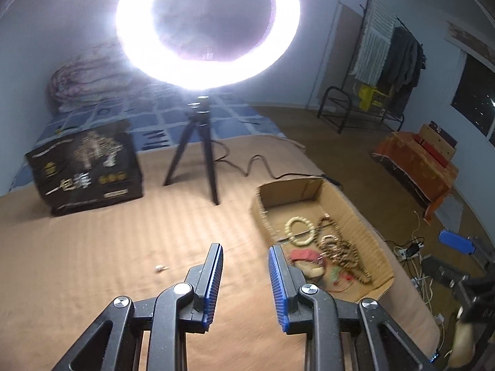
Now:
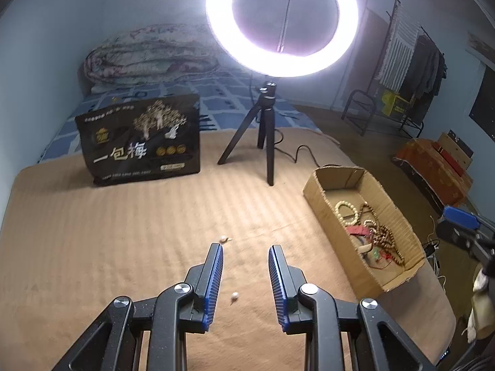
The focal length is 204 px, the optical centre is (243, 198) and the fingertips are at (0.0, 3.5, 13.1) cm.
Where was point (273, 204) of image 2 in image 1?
[215, 227]
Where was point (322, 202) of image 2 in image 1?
[262, 224]
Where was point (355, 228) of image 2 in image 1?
[302, 252]
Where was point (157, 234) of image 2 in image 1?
[102, 264]
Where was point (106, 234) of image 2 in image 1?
[61, 264]
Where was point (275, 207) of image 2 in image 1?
[217, 230]
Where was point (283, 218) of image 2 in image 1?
[224, 241]
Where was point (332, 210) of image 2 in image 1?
[271, 234]
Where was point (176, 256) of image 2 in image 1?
[117, 286]
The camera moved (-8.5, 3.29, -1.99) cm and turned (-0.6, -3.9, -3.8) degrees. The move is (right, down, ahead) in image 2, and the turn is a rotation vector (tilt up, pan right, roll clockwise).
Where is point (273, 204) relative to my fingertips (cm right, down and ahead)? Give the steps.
In image 1: (215, 227)
Lens distortion: small
With the camera's turn undone = (215, 227) rotated by (0.6, 3.9, 3.8) degrees = (227, 223)
Disparity in x = 227 - 273 = -46 px
Pixels from centre = 227 - 243 = -16 px
Depth = (focal length * move right - pixels from centre * move ahead) / disparity = (204 * (-8.5) - (-16) * (-1.99)) / (-46) = (-1734 - 31.84) / (-46) = -1765.84 / (-46) = 38.4 cm
Right of the camera = (x - centre x) * depth / focal length = (273 - 243) * 38.4 / 204 = 5.6 cm
Down from the camera = (y - centre y) * depth / focal length = (204 - 198) * 38.4 / 204 = 1.1 cm
From the fingertips = (right, down, depth) - fingertips = (5.6, 1.1, 38.4) - (0.0, 3.5, 13.1) = (5.6, -2.4, 25.3) cm
Would closing now pinch that exact spot? no
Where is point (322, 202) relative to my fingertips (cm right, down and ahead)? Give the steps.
In image 1: (262, 224)
Lens distortion: too large to triangulate
Depth ~ 33.2 cm
Right of the camera ~ 13.5 cm
Down from the camera ~ 0.6 cm
From the fingertips = (right, down, depth) - fingertips = (13.5, 0.6, 33.2) - (0.0, 3.5, 13.1) = (13.5, -2.9, 20.1) cm
Would closing now pinch that exact spot? no
